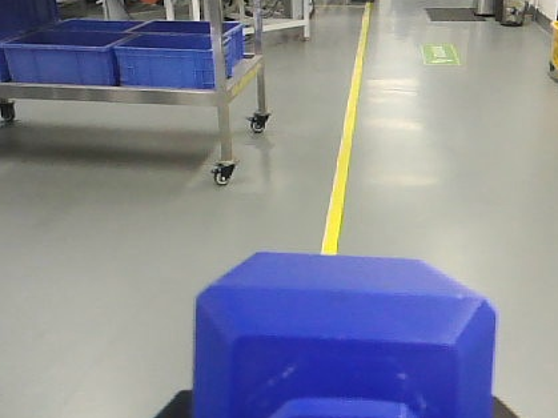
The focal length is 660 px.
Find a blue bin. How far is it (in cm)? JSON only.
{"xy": [49, 55], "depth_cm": 272.7}
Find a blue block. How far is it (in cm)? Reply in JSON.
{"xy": [342, 390], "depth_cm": 9.5}
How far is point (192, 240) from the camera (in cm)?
240.9
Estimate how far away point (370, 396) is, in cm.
9.4
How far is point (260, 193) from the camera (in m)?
2.773
